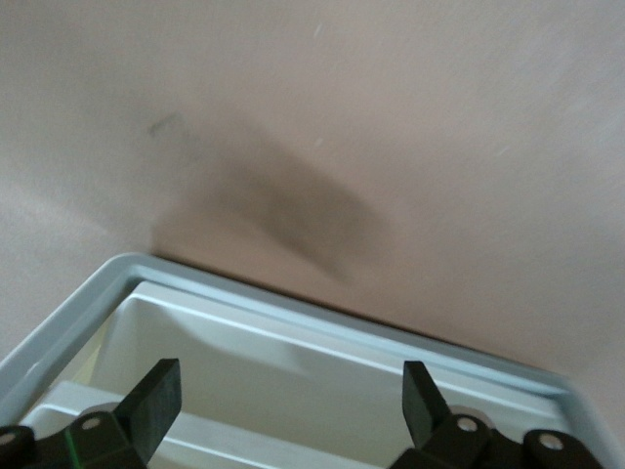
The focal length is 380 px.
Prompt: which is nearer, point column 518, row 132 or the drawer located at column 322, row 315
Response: Point column 518, row 132, it seems.

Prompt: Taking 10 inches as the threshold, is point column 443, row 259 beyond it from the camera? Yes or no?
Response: no

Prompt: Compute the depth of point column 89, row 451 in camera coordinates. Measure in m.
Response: Somewhere near 0.094 metres.

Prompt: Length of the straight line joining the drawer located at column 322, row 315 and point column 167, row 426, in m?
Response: Straight line: 0.102 metres.

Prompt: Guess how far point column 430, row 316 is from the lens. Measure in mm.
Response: Its depth is about 216 millimetres.

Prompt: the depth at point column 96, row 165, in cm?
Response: Roughly 19.8 centimetres from the viewpoint.

